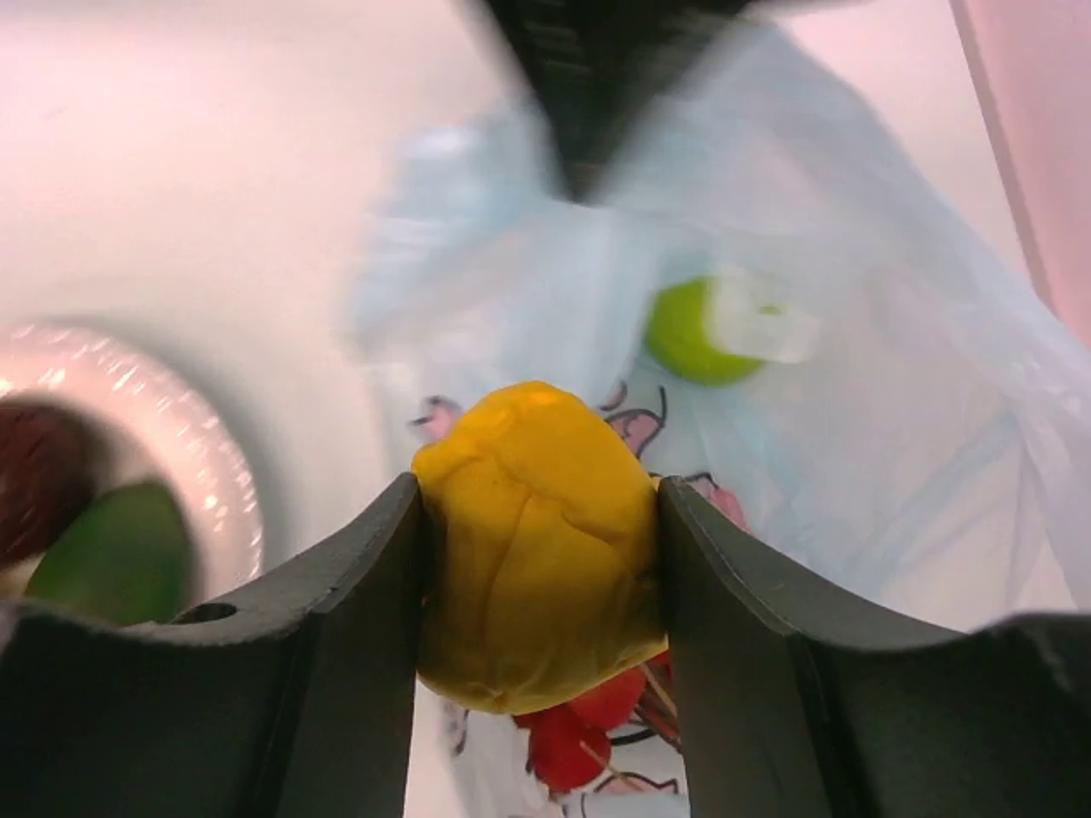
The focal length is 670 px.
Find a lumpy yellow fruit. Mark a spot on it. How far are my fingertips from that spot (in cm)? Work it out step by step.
Where the fingertips would meet: pixel (547, 489), depth: about 14.9 cm
Lumpy yellow fruit: pixel (537, 554), depth: about 12.0 cm
Forward = object depth - fingertip depth = 12.0 - 14.9 = -2.9 cm
Right of the fingertips: about -0.2 cm
Down from the fingertips: about 0.9 cm
Distance = sqrt(forward^2 + right^2 + down^2) = sqrt((-2.9)^2 + (-0.2)^2 + 0.9^2) = 3.0 cm
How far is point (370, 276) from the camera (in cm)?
37.2
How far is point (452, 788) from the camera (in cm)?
34.1
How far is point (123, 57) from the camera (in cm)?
36.1
